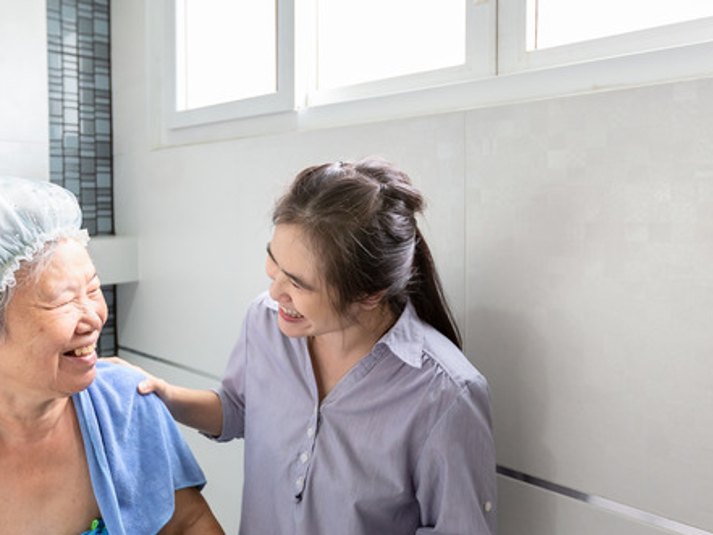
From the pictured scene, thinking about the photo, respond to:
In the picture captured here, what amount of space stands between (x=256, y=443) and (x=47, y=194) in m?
0.56

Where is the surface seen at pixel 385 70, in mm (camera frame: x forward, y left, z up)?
(1475, -62, 448)

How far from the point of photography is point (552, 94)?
1113 millimetres

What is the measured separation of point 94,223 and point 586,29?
1.61 meters

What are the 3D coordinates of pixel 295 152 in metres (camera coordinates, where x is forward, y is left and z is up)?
(1.53, 0.15, 0.27)

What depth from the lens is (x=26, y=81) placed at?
6.12 feet

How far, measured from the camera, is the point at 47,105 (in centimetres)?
193

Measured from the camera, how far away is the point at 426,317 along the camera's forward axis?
1118 millimetres

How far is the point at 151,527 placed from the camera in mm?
1032

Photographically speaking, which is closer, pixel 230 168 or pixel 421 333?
pixel 421 333

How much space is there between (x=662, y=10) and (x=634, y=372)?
579 mm

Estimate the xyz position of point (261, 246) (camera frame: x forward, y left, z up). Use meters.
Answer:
(1.64, 0.25, 0.05)

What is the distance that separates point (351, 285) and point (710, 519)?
60 cm

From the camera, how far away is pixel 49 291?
92 cm

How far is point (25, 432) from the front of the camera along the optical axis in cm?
98

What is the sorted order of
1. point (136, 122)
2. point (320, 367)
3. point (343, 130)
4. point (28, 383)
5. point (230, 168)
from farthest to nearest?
point (136, 122) → point (230, 168) → point (343, 130) → point (320, 367) → point (28, 383)

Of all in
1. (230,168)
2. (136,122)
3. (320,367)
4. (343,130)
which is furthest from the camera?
(136,122)

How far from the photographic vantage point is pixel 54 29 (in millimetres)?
1935

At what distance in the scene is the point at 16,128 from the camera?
6.09 ft

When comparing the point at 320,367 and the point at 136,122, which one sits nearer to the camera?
the point at 320,367

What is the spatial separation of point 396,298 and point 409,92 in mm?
461

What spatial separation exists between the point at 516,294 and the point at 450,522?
401mm

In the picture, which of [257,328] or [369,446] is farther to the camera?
[257,328]
